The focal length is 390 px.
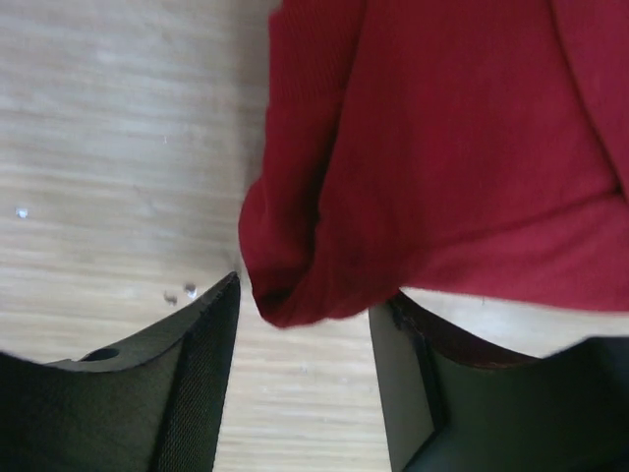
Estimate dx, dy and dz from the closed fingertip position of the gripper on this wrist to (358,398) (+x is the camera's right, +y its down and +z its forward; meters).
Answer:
(0.028, 0.073, 0.069)

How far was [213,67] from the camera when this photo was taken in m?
0.099

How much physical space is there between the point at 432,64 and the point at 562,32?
0.102 feet

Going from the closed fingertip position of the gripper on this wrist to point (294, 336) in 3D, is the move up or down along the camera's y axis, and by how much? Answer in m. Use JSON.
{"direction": "down", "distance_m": 0.027}

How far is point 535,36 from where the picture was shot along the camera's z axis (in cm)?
9.3

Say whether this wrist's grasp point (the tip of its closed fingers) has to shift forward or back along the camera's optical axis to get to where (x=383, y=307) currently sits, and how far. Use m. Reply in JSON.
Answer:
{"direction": "back", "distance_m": 0.027}

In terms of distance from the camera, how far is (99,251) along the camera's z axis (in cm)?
13.9

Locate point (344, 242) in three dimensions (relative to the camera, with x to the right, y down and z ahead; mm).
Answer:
(9, 1, 116)

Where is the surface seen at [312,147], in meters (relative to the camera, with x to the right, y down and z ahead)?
(-0.001, -0.024, 0.104)

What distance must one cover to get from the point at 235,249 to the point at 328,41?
0.078m

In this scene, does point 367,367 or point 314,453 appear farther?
point 314,453

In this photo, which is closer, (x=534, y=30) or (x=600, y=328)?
(x=534, y=30)

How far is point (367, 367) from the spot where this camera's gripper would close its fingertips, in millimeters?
73

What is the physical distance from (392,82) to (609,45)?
54 millimetres

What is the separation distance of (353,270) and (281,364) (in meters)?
0.094

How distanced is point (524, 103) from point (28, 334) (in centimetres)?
21.3

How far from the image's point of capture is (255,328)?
172mm

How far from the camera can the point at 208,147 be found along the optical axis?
0.113 metres

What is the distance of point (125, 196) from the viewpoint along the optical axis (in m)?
0.124

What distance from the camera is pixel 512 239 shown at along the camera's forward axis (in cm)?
12.9

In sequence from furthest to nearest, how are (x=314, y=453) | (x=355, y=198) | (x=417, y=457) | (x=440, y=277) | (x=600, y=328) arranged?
(x=314, y=453)
(x=600, y=328)
(x=440, y=277)
(x=355, y=198)
(x=417, y=457)

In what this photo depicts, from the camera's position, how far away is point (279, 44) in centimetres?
9.1

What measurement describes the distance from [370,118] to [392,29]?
0.070 ft

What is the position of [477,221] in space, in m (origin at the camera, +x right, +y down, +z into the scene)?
(0.052, -0.005, 0.124)

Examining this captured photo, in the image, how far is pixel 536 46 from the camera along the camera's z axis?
95 millimetres

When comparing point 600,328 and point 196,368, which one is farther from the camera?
point 600,328

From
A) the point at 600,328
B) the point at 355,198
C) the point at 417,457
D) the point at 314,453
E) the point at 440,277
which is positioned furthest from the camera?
the point at 314,453
